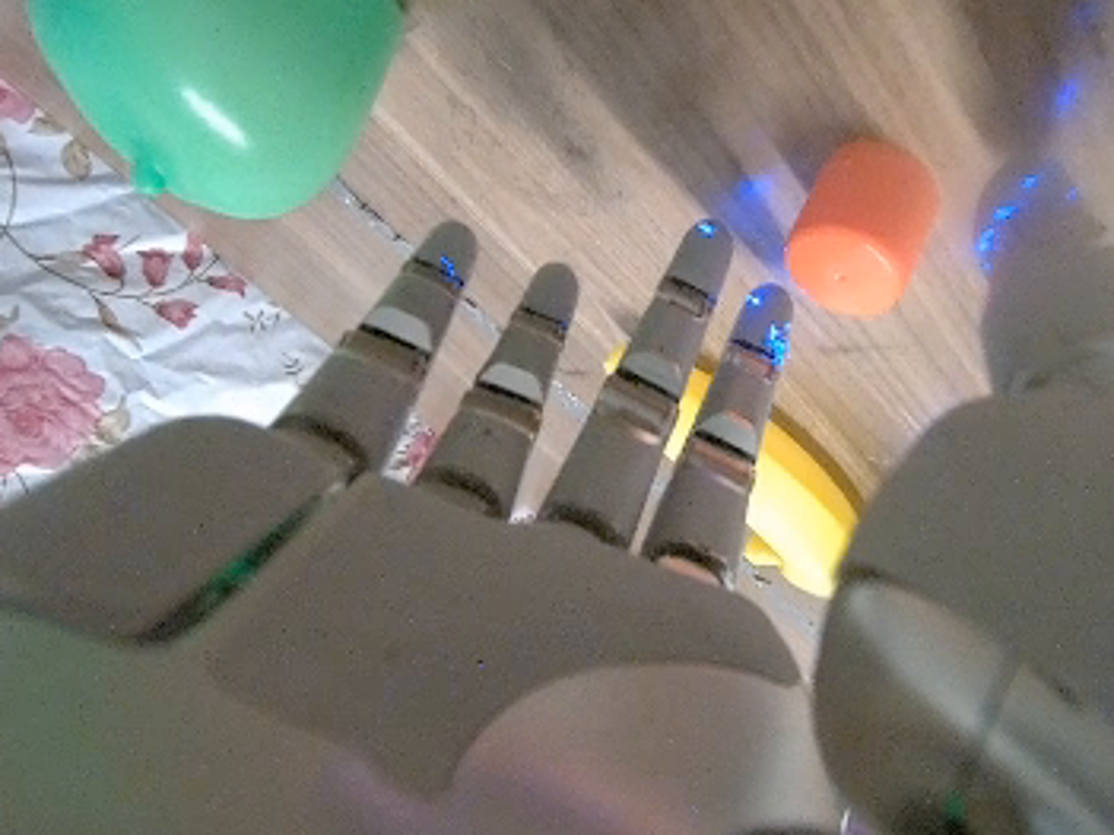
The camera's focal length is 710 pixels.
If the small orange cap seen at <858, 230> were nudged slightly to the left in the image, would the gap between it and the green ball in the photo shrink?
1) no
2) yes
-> 2) yes
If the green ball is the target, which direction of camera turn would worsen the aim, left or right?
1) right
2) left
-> 1) right
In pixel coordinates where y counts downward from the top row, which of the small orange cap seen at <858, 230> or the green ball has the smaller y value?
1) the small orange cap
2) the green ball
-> 2) the green ball
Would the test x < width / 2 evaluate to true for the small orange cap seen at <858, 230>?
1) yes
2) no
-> 2) no
